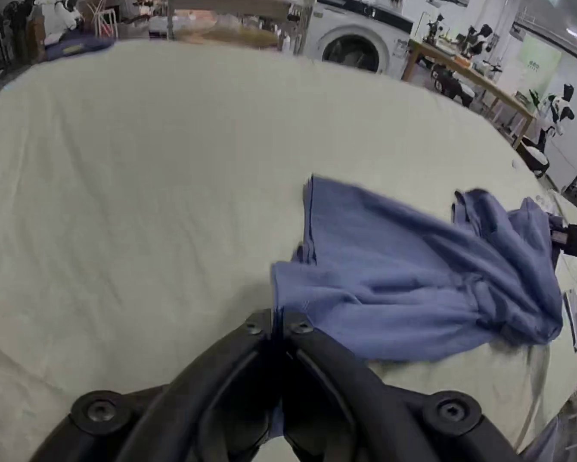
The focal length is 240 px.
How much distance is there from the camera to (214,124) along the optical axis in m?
0.364

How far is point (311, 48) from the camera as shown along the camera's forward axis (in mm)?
1099

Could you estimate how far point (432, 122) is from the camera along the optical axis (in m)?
0.607

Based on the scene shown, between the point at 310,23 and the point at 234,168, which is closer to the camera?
the point at 234,168

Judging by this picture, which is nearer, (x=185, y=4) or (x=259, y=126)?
(x=259, y=126)

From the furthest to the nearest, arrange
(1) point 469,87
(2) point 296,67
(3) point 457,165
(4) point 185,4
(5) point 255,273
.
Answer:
(1) point 469,87
(4) point 185,4
(2) point 296,67
(3) point 457,165
(5) point 255,273

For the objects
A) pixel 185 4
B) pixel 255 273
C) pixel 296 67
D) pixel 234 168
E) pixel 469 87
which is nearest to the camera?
pixel 255 273

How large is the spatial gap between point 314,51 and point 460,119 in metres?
0.862

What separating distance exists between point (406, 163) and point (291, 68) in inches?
17.47

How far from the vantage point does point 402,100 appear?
65.5 cm

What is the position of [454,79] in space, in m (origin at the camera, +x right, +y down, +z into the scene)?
(2.804, -2.369, 2.931)

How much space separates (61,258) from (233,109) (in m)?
0.365

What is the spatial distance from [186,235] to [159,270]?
0.048 meters

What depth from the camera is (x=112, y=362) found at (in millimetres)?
161

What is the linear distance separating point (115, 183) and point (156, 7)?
11.978ft

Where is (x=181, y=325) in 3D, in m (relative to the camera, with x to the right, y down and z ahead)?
(-0.095, 0.089, 0.201)

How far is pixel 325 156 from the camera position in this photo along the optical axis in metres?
0.380

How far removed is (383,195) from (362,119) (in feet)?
0.773

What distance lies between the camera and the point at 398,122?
538 mm

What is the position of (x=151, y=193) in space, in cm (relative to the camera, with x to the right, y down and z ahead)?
(-16.5, -4.2, 26.3)

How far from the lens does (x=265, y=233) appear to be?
0.910 feet

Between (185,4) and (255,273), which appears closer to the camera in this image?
(255,273)

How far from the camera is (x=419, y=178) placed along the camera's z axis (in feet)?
1.356
